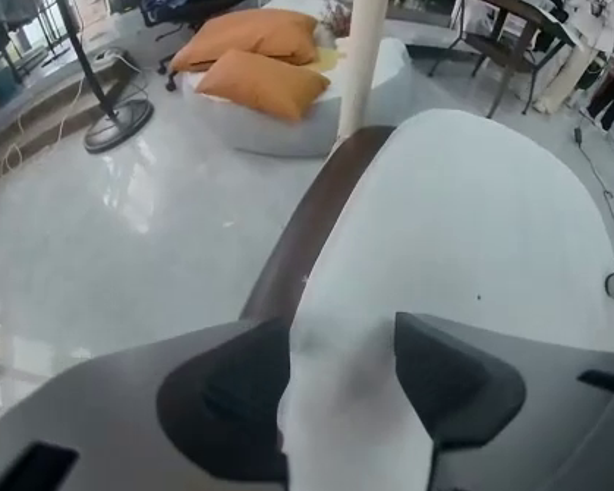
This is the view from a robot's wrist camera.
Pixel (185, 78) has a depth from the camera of 67cm.
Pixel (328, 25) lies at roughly 67cm from the camera.
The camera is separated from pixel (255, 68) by 52cm.
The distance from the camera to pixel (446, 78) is 115cm.
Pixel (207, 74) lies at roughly 55cm from the camera.
